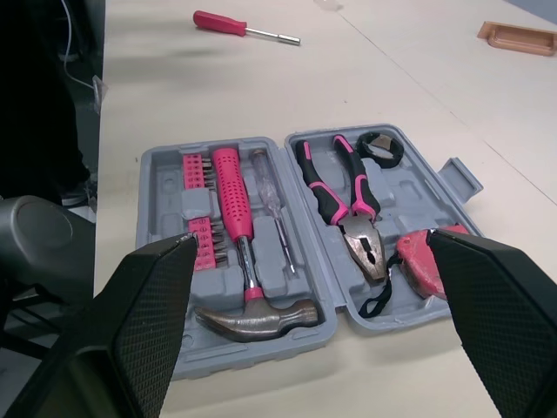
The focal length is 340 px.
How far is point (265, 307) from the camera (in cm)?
21.3
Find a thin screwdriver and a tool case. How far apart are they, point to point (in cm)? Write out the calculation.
Thin screwdriver: pixel (205, 21), depth ≈ 52.3 cm
Tool case: pixel (419, 198), depth ≈ 29.0 cm
Difference across the image ≈ 36.4 cm
Depth difference = 52.3 − 29.0 = 23.3 cm
Total distance = √(difference across the image² + depth difference²) = √(36.4² + 23.3²) = 43.2 cm
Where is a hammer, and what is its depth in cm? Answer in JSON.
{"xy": [262, 322], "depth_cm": 20.6}
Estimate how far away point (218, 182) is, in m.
0.289
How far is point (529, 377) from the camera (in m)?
0.062
